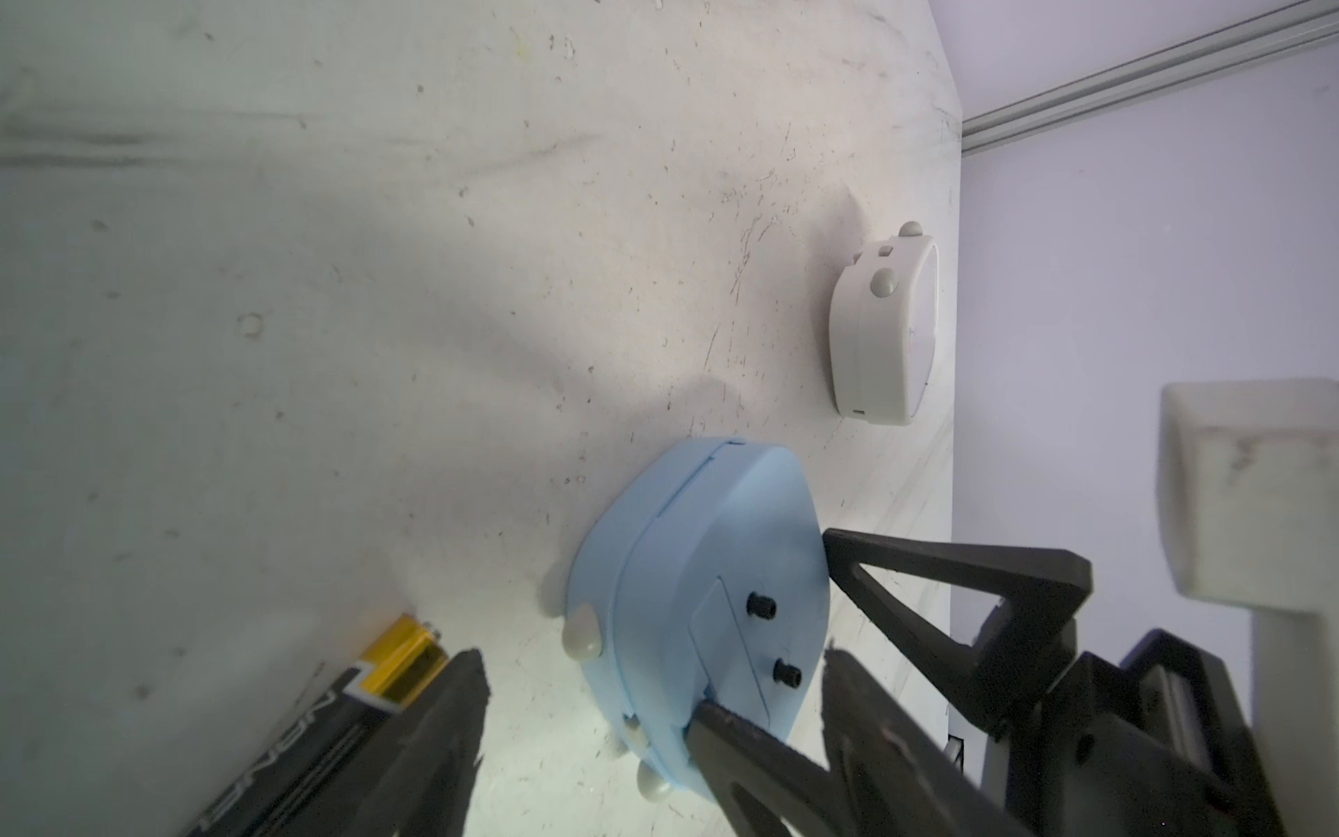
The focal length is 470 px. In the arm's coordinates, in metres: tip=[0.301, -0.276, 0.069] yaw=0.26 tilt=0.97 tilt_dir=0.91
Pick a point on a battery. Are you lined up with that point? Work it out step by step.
Battery: pixel (402, 660)
Where the gripper would land if lowered straight down: (520, 619)
Gap right in the image ≈ -0.034 m
Gap up in the image ≈ 0.004 m
Image right, in the arm's axes = (cos(yaw), sin(yaw)) = (cos(0.26), sin(0.26)) = (0.966, 0.257)
Image up, in the arm's axes = (-sin(yaw), cos(yaw)) = (-0.257, 0.966)
Move = gap right × image right + gap up × image up = -0.034 × (0.966, 0.257) + 0.004 × (-0.257, 0.966) = (-0.034, -0.005) m
Target = tip + move = (0.301, -0.276) + (-0.034, -0.005) = (0.267, -0.281) m
Distance to move = √((-0.034)² + (-0.005)²) = 0.034 m
Lined up (within 0.02 m)? 0.034 ≥ 0.02, so no
